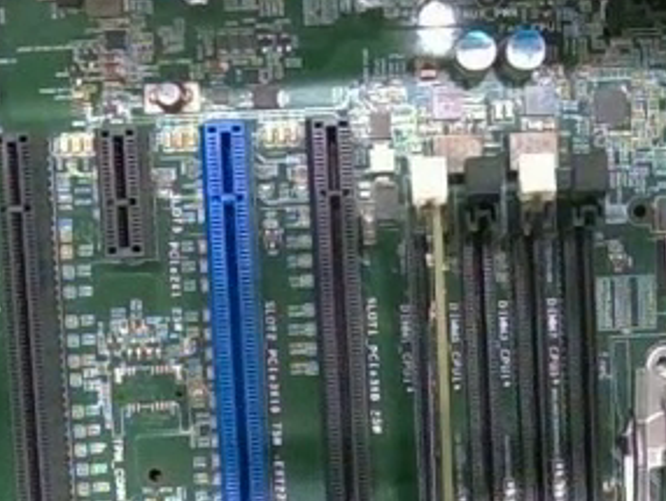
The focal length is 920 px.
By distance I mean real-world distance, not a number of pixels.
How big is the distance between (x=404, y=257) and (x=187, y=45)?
0.061 meters

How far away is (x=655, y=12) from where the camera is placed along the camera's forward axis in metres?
0.188

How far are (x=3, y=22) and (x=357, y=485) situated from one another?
0.118 metres

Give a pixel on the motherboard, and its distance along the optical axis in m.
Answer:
(117, 43), 0.191 m

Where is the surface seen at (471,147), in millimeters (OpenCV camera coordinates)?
(29, -21, 188)

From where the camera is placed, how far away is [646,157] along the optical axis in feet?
0.613

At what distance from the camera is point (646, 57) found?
188mm

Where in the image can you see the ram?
[445, 441]

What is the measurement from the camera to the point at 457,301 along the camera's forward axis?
0.612ft

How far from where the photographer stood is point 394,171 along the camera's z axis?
18.8 centimetres

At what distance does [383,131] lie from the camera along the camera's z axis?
18.9 cm

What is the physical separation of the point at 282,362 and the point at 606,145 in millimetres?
80

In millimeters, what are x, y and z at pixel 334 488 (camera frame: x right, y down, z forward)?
(0, 49, 186)

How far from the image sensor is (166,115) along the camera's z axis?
190 mm

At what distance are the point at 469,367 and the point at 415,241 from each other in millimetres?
28

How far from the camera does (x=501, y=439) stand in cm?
18.5
